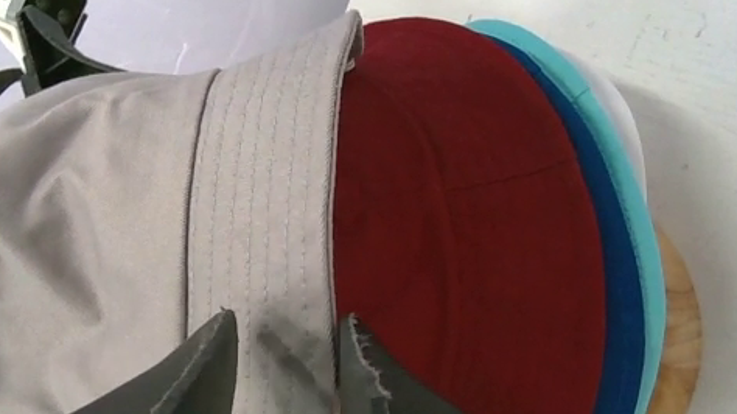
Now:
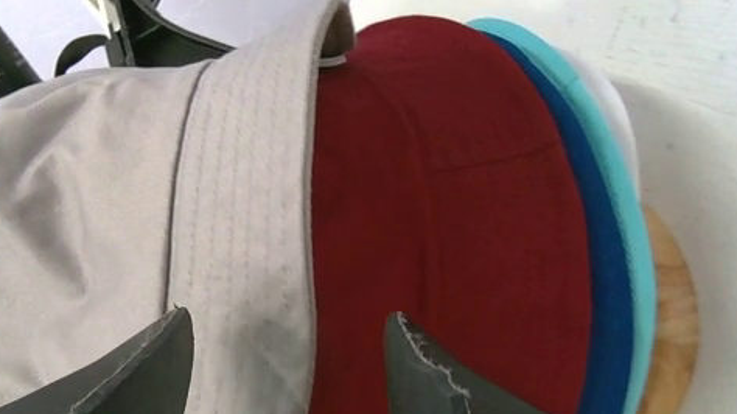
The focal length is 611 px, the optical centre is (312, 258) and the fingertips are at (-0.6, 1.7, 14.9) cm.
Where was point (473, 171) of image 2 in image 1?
[490, 189]
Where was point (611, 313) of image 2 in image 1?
[624, 331]
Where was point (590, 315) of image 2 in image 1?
[604, 333]
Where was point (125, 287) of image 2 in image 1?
[142, 317]
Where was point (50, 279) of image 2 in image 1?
[63, 306]
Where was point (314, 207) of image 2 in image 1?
[332, 232]
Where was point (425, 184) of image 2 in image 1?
[442, 204]
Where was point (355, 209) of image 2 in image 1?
[372, 231]
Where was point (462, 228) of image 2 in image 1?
[479, 251]
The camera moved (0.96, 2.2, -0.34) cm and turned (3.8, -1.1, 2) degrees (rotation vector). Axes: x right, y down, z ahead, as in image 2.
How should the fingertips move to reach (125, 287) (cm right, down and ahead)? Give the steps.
In image 1: (142, 317)
Lens distortion: small
With the camera's turn undone = (142, 317) rotated by (-3.8, 1.1, -2) degrees = (156, 364)
Shift in y = 364 - 287 = 77 px
Pixels from centre = 364 - 258 = 106 px
Depth = (focal length * move down - pixels from centre * move ahead) / shift = (611 * 2.2 - 106 * (-0.34)) / 77 = (1344.2 - (-36.04)) / 77 = 1380.24 / 77 = 17.9 cm
Right of the camera = (x - centre x) * depth / focal length = (125 - 312) * 17.9 / 611 = -5.5 cm
Down from the camera = (y - centre y) * depth / focal length = (287 - 258) * 17.9 / 611 = 0.8 cm
Offset = (right, down, depth) - fingertips = (-5.5, 0.8, 17.9) - (-0.6, 1.7, 14.9) = (-4.9, -0.9, 3.0) cm
Is that point where the fingertips would close? no
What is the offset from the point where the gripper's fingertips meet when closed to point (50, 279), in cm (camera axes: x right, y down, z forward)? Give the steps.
In image 1: (63, 306)
Lens distortion: small
With the camera's turn undone = (63, 306) rotated by (-3.8, 1.1, -2) degrees = (77, 355)
Shift in y = 355 - 279 = 76 px
Pixels from centre = 355 - 258 = 97 px
Depth = (focal length * move down - pixels from centre * move ahead) / shift = (611 * 2.2 - 97 * (-0.34)) / 76 = (1344.2 - (-32.98)) / 76 = 1377.18 / 76 = 18.1 cm
Right of the camera = (x - centre x) * depth / focal length = (50 - 312) * 18.1 / 611 = -7.8 cm
Down from the camera = (y - centre y) * depth / focal length = (279 - 258) * 18.1 / 611 = 0.6 cm
Offset = (right, down, depth) - fingertips = (-7.8, 0.6, 18.1) - (-0.6, 1.7, 14.9) = (-7.2, -1.1, 3.2) cm
Is that point where the fingertips would close? no
